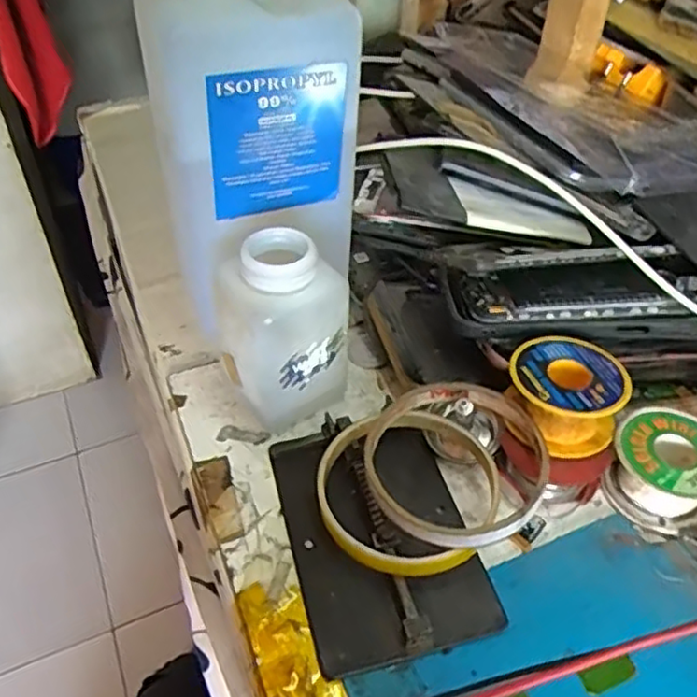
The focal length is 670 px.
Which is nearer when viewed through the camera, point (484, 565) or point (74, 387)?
point (484, 565)

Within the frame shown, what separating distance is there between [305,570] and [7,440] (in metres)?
1.39

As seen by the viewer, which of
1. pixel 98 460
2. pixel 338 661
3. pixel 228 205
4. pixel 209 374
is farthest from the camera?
pixel 98 460

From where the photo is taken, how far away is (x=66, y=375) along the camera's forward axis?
160.6 centimetres

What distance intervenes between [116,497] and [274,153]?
1.30 meters

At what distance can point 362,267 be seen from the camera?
43.2cm

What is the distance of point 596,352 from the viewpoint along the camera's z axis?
0.33m

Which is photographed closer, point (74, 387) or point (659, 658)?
point (659, 658)

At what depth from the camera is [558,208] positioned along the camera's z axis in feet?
1.25

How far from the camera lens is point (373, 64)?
542 millimetres

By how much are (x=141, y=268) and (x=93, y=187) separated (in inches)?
5.94

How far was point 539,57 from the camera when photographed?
17.34 inches

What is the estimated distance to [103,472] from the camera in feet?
4.83

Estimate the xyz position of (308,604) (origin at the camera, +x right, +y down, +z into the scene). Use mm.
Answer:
(-17, 109, 286)

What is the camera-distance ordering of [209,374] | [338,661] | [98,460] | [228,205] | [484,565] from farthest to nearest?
[98,460] > [209,374] > [228,205] > [484,565] > [338,661]

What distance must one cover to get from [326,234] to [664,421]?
199mm

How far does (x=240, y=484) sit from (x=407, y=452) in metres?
0.08

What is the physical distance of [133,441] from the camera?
1.51 m

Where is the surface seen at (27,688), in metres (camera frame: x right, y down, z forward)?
(-0.543, 0.574, 1.137)

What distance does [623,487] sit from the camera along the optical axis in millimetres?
326

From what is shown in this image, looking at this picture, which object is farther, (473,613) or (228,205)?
(228,205)

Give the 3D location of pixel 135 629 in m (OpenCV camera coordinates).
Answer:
(-0.376, 0.497, 1.190)

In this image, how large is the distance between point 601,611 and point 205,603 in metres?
0.21
